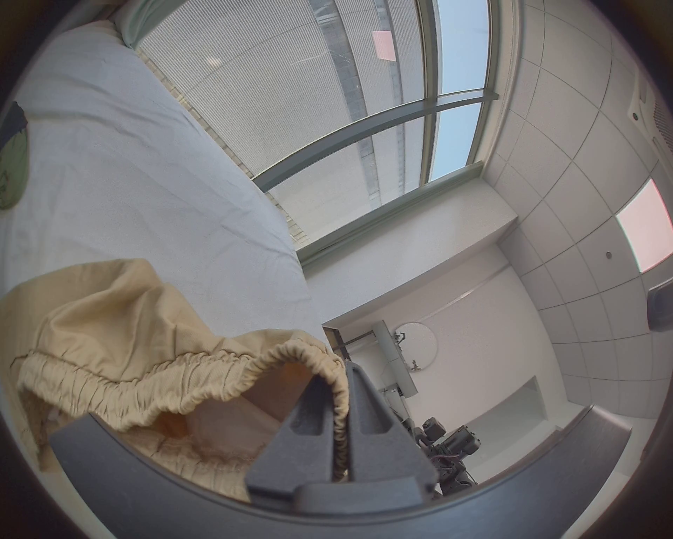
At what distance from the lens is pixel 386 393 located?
1815 mm

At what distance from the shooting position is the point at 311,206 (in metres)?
1.736

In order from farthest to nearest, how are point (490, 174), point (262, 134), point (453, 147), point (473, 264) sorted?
point (473, 264)
point (490, 174)
point (453, 147)
point (262, 134)

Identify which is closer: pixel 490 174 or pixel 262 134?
pixel 262 134

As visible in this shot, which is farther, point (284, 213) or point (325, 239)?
point (325, 239)

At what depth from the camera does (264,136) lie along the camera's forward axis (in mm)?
1048

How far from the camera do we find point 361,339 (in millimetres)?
2429

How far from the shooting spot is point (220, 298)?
17.61 inches

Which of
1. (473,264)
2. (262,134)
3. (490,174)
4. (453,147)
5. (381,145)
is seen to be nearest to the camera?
(262,134)

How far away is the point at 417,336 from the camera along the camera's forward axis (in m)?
2.226

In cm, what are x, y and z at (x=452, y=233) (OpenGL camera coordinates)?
(135.5, 42.0, -186.7)

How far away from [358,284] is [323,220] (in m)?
0.804

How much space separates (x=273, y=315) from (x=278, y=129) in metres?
1.232

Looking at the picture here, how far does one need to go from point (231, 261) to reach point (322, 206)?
1380 mm

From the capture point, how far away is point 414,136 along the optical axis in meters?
1.402

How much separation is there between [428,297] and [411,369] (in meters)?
1.010

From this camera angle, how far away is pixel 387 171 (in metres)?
1.689

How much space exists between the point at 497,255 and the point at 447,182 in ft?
4.688

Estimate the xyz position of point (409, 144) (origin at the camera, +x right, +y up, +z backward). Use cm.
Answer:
(71.7, 122.4, -147.1)

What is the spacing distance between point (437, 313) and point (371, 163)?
2047 millimetres

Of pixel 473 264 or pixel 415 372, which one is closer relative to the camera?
pixel 415 372

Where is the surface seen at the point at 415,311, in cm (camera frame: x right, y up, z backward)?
(109.9, -57.8, -235.6)

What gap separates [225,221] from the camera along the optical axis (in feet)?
2.092
